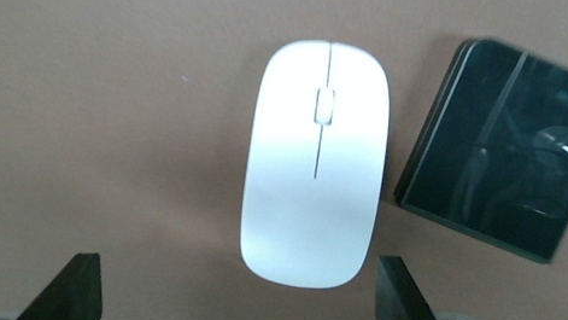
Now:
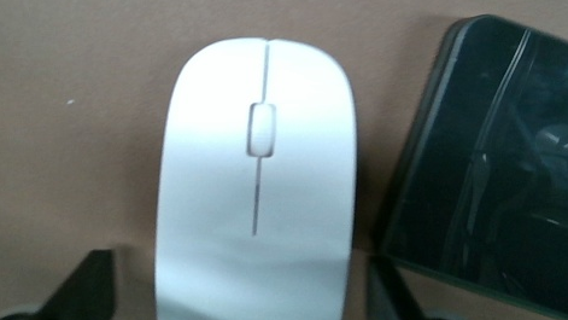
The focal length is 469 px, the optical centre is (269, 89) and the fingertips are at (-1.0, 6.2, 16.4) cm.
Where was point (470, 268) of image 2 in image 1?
[471, 223]
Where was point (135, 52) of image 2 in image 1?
[233, 46]
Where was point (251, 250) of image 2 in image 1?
[311, 189]
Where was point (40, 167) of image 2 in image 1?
[160, 124]
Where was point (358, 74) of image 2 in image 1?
[393, 72]
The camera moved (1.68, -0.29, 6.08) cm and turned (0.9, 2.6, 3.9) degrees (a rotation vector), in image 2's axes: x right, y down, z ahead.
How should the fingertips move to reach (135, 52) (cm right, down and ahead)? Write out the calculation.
Same point in image 1: (233, 46)
Lens distortion: small
With the camera's turn undone = (233, 46) rotated by (-0.9, -2.6, -3.9) degrees = (209, 57)
Disparity in x = 209 - 135 = 74 px
Pixels from centre = 209 - 269 = -60 px
Depth = (focal length * move right - pixels from centre * move ahead) / disparity = (469 * 1.68 - (-60) * 6.08) / 74 = (787.92 - (-364.8)) / 74 = 1152.72 / 74 = 15.6 cm
Right of the camera = (x - centre x) * depth / focal length = (135 - 269) * 15.6 / 469 = -4.5 cm
Down from the camera = (y - centre y) * depth / focal length = (52 - 89) * 15.6 / 469 = -1.2 cm
From the fingertips = (right, down, depth) - fingertips = (-4.5, -1.2, 15.6) - (-1.0, 6.2, 16.4) = (-3.5, -7.4, -0.8) cm
If I closed now, would that point be between the fingertips? no
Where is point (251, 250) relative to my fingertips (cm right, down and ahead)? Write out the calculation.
Same point in image 1: (311, 189)
Lens distortion: small
With the camera's turn undone = (311, 189) rotated by (-0.9, -2.6, -3.9) degrees = (297, 194)
Disparity in y = 194 - 250 = -56 px
Pixels from centre = 194 - 89 = 105 px
Depth = (focal length * move down - pixels from centre * move ahead) / disparity = (469 * (-0.29) - 105 * 6.08) / (-56) = (-136.01 - 638.4) / (-56) = -774.41 / (-56) = 13.8 cm
Right of the camera = (x - centre x) * depth / focal length = (251 - 269) * 13.8 / 469 = -0.5 cm
Down from the camera = (y - centre y) * depth / focal length = (250 - 89) * 13.8 / 469 = 4.7 cm
From the fingertips = (right, down, depth) - fingertips = (-0.5, 4.7, 13.8) - (-1.0, 6.2, 16.4) = (0.5, -1.5, -2.6) cm
If I closed now, would that point be between the fingertips? maybe
